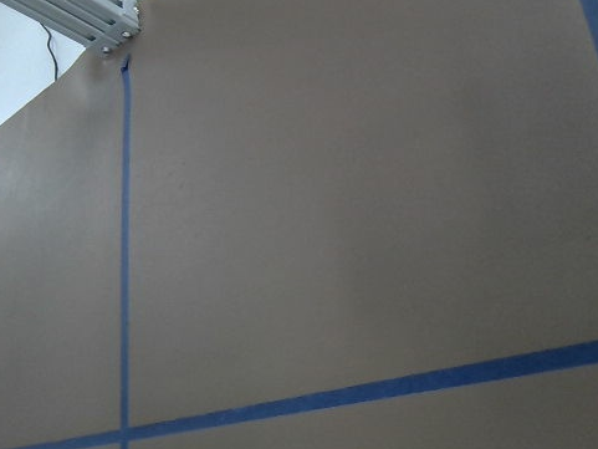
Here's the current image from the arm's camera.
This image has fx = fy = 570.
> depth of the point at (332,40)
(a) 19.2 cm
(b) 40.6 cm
b
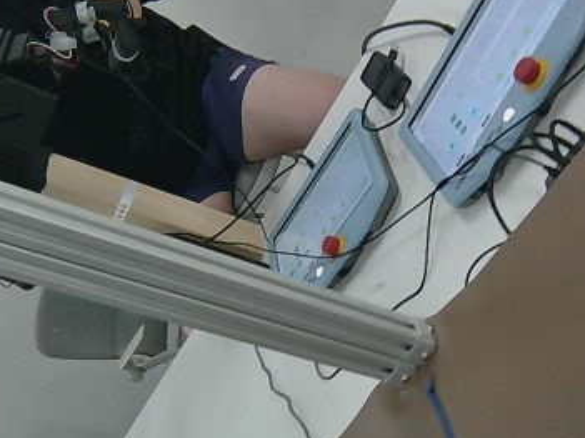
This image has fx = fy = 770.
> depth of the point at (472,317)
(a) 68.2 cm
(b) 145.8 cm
a
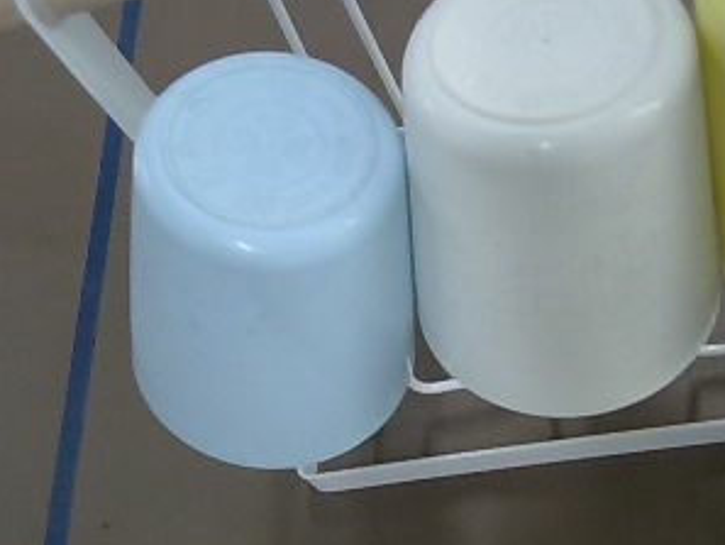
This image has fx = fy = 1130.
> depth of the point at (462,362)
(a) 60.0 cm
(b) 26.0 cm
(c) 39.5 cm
b
